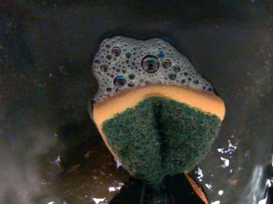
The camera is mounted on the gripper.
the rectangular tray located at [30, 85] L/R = Left
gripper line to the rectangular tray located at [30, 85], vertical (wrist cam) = Up by 44 mm
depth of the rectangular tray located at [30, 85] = 78 mm
